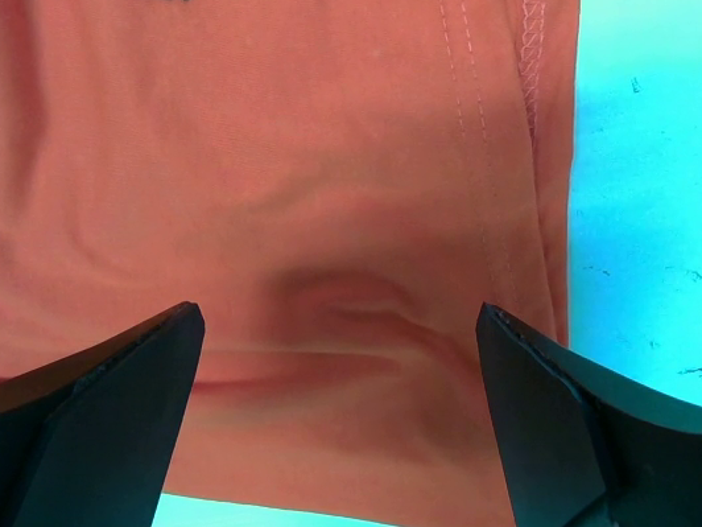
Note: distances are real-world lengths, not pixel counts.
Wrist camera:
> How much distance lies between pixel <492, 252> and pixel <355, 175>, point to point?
Estimated: 2.1 in.
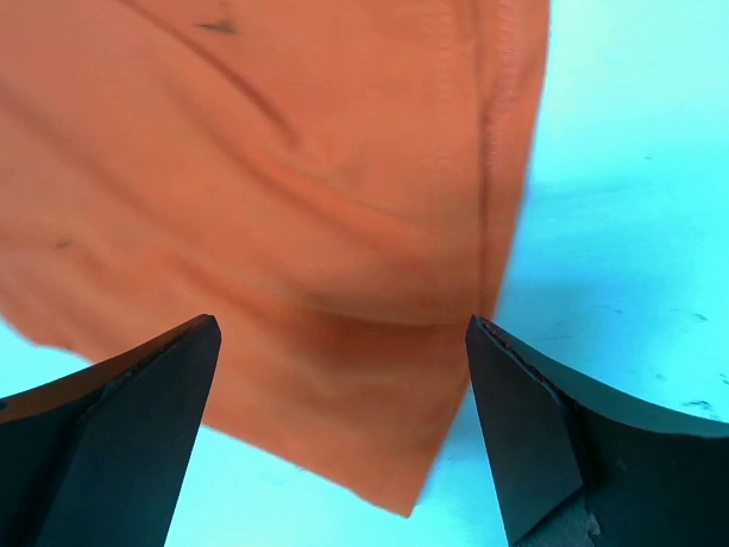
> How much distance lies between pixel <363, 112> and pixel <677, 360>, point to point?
Estimated: 6.2 in.
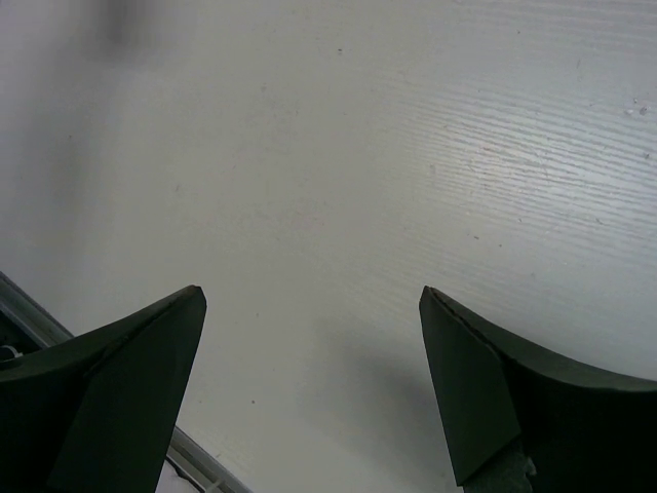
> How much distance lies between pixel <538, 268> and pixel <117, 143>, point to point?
Estimated: 16.0 in.
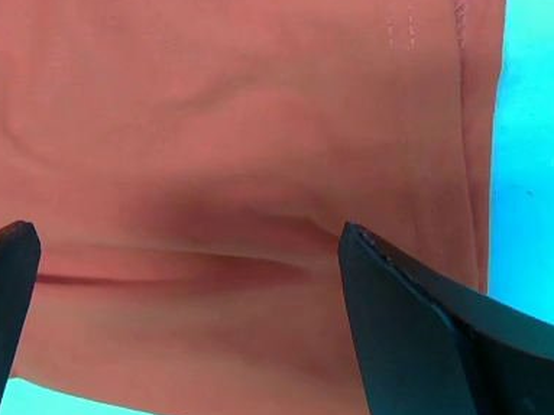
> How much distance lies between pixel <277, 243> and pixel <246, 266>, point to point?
Estimated: 0.6 in.
